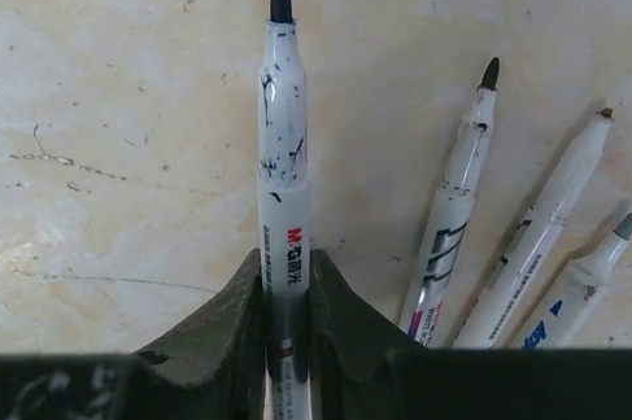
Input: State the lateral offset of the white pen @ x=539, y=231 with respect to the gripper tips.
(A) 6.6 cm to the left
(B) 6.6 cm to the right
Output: (B)
